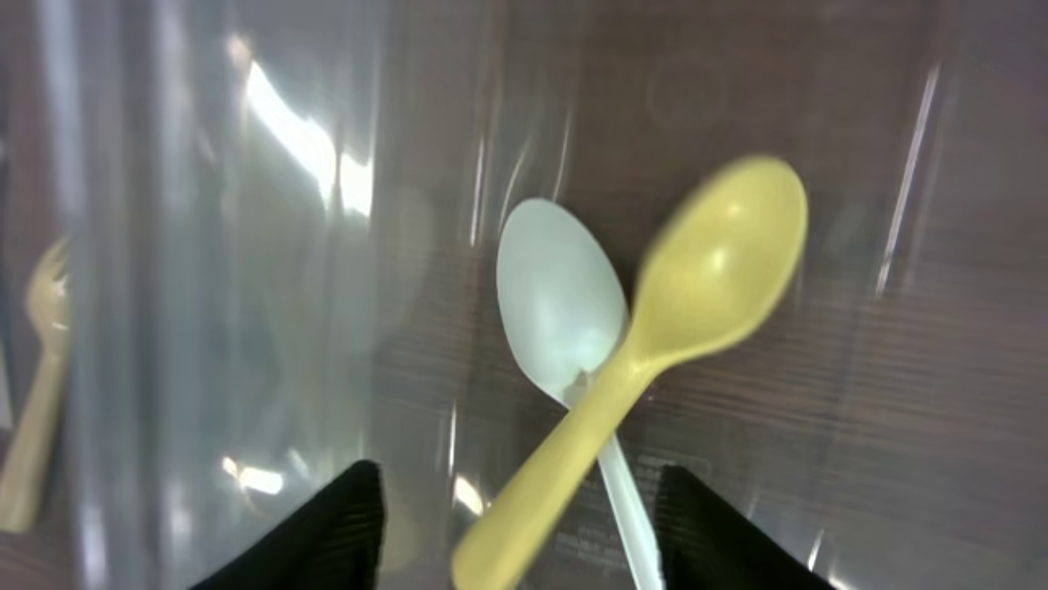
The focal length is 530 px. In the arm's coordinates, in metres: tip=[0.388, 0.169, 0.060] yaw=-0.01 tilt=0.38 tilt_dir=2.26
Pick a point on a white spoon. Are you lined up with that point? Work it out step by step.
White spoon: at (562, 300)
Going straight down, the gripper lands at: (572, 387)
Error right in the image ≈ -0.004 m
Error up in the image ≈ 0.024 m
Image right, in the arm's axes = (cos(yaw), sin(yaw)) = (cos(-0.01), sin(-0.01)) = (1.000, -0.010)
Image up, in the arm's axes = (-sin(yaw), cos(yaw)) = (0.010, 1.000)
Move = error right · image right + error up · image up = -0.004 · (1.000, -0.010) + 0.024 · (0.010, 1.000) = (-0.004, 0.024) m
New position = tip + move = (0.388, 0.169) + (-0.004, 0.024) = (0.384, 0.193) m
Length of the move = √((-0.004)² + 0.024²) = 0.024 m
Lined up (within 0.02 m)? 0.024 ≥ 0.02, so no
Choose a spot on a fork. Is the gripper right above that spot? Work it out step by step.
Fork: at (23, 456)
Going straight down, the gripper lands at: (572, 387)
Error right in the image ≈ -0.246 m
Error up in the image ≈ -0.057 m
Image right, in the arm's axes = (cos(yaw), sin(yaw)) = (cos(-0.01), sin(-0.01)) = (1.000, -0.010)
Image up, in the arm's axes = (-sin(yaw), cos(yaw)) = (0.010, 1.000)
Move = error right · image right + error up · image up = -0.246 · (1.000, -0.010) + (-0.057) · (0.010, 1.000) = (-0.247, -0.055) m
New position = tip + move = (0.388, 0.169) + (-0.247, -0.055) = (0.141, 0.114) m
Length of the move = √((-0.247)² + (-0.055)²) = 0.253 m
Lined up (within 0.02 m)? 0.253 ≥ 0.02, so no
